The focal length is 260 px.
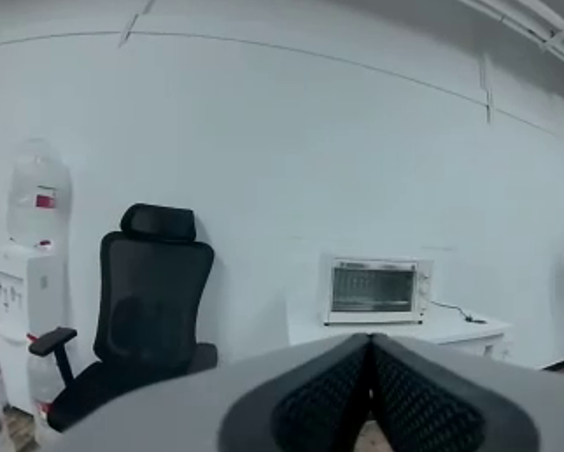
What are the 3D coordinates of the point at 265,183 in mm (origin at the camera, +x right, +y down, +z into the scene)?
(-85, -209, 1311)

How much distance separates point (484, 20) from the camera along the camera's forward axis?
4.480 feet

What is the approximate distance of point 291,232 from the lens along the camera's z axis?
1310 millimetres

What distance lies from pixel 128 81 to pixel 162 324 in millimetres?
1237

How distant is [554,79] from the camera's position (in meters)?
1.353

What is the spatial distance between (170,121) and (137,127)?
0.598 ft

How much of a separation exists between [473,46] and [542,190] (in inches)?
49.31

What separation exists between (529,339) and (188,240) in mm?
2305

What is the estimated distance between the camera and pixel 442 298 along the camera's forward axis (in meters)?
1.305

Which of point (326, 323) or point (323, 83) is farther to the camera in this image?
point (323, 83)

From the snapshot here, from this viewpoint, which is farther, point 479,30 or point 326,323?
point 479,30

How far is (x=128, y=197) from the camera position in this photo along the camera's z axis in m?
1.307

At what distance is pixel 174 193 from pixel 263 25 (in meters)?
1.062

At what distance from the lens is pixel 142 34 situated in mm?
1323

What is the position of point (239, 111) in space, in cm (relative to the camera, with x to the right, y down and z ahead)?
(-23.9, -57.9, 131.4)

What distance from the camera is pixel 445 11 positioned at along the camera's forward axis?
1359mm

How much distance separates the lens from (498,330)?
0.744 metres

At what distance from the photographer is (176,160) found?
131.2 centimetres

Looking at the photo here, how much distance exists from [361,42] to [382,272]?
1.375 meters

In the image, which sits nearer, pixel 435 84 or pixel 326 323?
pixel 326 323

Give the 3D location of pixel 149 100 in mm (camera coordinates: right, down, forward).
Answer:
(-726, -632, 1314)
